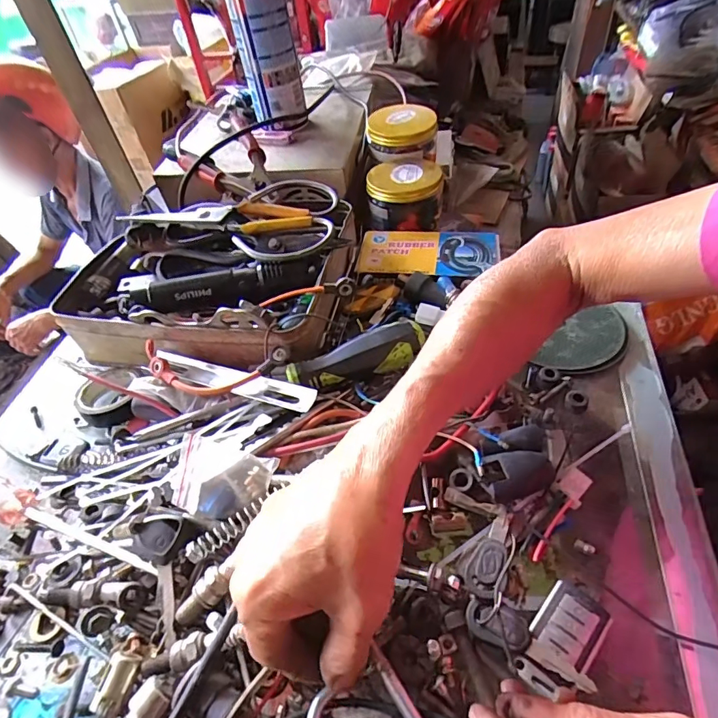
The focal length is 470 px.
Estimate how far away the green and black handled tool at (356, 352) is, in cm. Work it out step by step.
Edges: (285, 377), (426, 334)
Actual size across the line of sight ≈ 11.2 cm
Size in pixels = √((426 - 285)² + (377 - 334)²) = 147 px
Distance = focal length · actual size / size in pixels = 470 · 11.2 / 147 = 35.8 cm
